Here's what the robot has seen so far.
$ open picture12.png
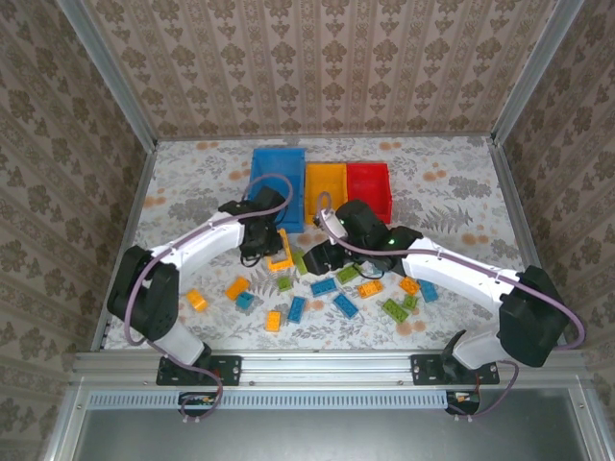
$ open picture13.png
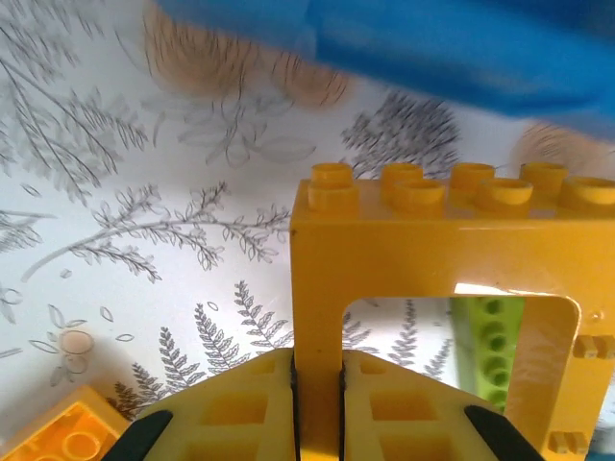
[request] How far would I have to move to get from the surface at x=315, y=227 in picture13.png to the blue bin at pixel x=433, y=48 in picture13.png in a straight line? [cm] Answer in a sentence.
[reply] They're about 5.6 cm apart.
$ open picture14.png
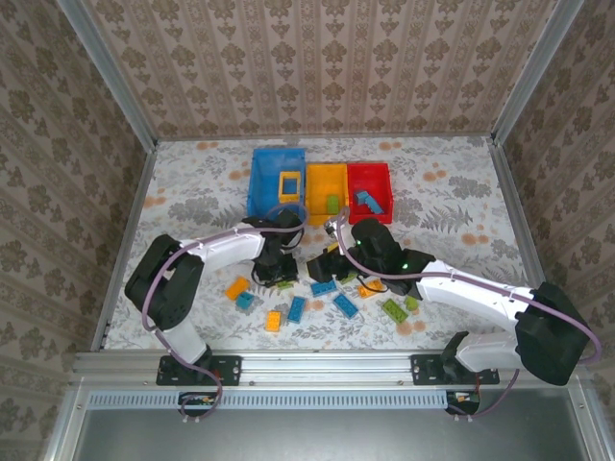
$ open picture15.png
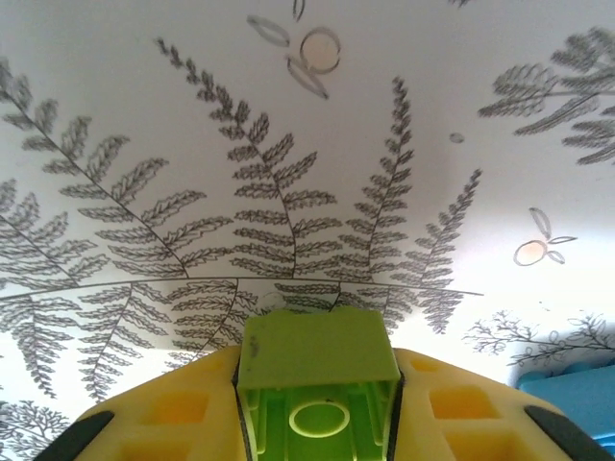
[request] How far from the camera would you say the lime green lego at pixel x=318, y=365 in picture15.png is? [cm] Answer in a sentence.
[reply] It's about 7.7 cm away.
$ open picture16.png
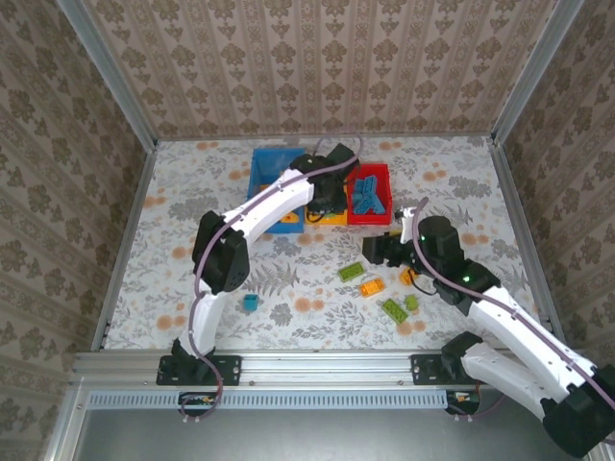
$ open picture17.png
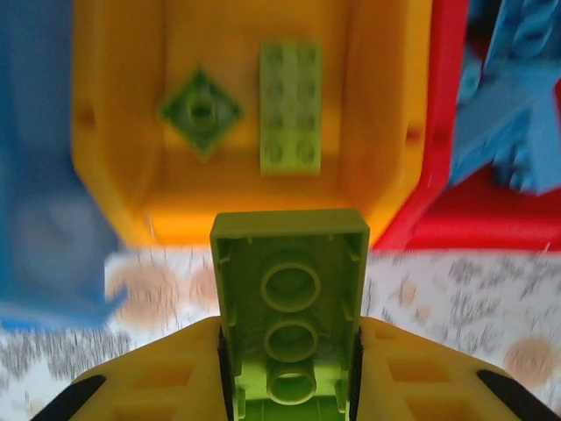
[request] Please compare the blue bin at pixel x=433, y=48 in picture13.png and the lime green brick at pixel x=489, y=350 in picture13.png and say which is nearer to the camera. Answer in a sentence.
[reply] The blue bin is nearer.
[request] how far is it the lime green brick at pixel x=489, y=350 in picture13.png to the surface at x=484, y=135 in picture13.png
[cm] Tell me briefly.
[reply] Straight line: 8.5 cm.
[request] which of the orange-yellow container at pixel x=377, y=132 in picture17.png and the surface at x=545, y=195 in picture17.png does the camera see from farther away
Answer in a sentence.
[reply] The surface at x=545, y=195 in picture17.png is further away.
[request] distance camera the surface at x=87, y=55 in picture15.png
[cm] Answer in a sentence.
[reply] That's 6.3 cm.
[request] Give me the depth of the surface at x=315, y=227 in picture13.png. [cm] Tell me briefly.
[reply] Somewhere near 6.4 cm.
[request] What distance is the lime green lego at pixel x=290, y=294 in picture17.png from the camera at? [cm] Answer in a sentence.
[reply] I'd estimate 8.0 cm.
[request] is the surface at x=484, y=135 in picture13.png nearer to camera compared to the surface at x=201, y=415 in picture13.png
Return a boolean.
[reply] False
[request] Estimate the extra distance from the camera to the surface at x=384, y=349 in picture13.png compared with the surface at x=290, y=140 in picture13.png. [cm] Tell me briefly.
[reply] Close to 2.4 cm.
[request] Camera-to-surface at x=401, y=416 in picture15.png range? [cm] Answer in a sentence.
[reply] That's 6.4 cm.
